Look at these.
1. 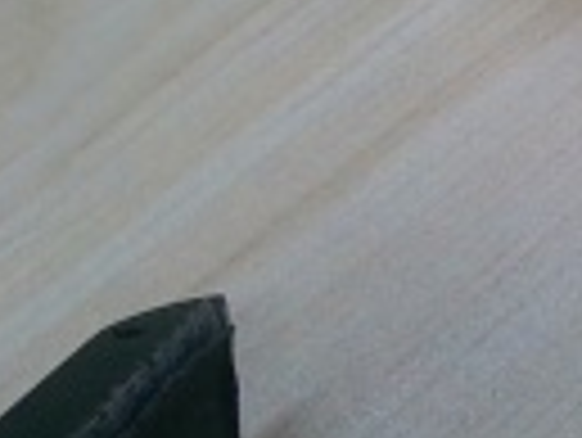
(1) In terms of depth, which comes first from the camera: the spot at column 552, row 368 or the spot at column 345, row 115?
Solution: Pretty sure it's the spot at column 552, row 368.
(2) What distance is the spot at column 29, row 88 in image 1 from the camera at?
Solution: I'd estimate 14.7 cm.
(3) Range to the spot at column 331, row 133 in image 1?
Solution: About 13.2 cm from the camera.
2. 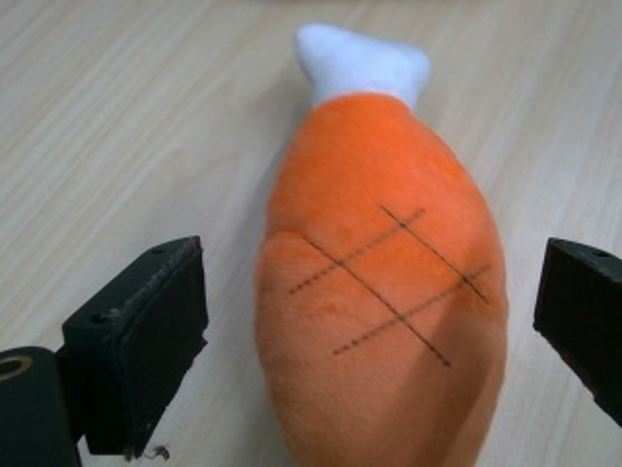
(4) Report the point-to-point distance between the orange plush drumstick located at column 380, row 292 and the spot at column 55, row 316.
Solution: Close to 12.3 cm.
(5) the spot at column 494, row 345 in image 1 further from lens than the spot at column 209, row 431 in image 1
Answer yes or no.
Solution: yes
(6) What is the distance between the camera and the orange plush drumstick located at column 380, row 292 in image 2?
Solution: It's about 10.9 cm away.
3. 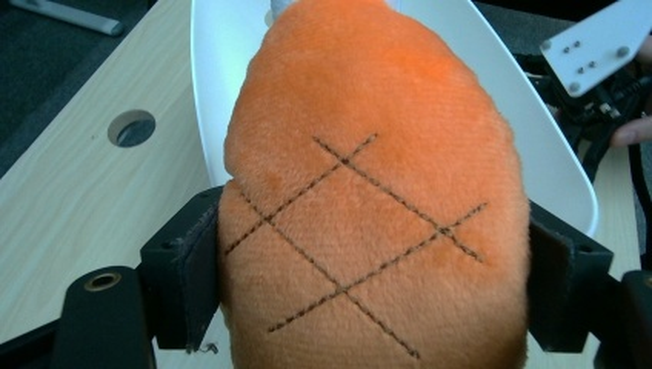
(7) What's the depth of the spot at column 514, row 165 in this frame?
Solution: 6.7 cm, roughly.
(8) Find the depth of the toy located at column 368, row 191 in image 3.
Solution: I'd say 6.5 cm.
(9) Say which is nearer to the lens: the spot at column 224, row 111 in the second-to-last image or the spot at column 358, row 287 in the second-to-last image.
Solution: Pretty sure it's the spot at column 358, row 287 in the second-to-last image.
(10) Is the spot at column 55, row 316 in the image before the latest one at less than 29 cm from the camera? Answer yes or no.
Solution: yes
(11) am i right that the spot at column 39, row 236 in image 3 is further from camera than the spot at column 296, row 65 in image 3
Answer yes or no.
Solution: yes
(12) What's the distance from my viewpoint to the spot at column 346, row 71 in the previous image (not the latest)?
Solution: 14.6 cm.
